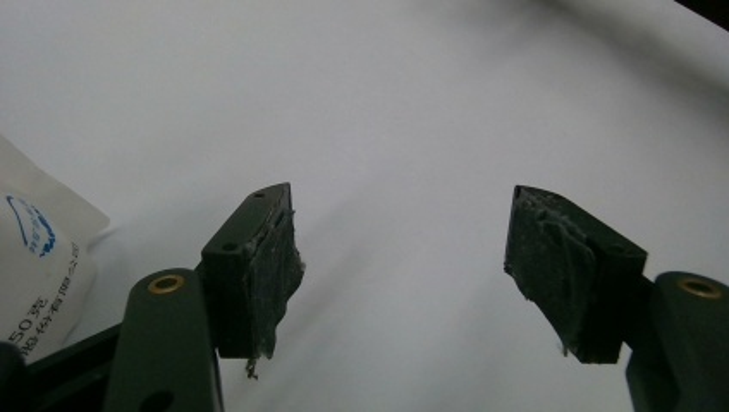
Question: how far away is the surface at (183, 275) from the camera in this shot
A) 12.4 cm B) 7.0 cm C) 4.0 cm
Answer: B

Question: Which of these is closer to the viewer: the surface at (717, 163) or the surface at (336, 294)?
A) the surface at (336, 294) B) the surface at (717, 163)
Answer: A

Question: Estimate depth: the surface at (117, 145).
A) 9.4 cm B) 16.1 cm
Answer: B

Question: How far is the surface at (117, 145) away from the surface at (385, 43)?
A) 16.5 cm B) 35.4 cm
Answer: A

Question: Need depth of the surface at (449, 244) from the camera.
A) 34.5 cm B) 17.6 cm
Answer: B

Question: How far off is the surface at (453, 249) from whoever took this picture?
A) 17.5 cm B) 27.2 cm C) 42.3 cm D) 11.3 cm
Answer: A

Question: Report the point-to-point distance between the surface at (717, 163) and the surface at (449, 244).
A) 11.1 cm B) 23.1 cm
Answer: B

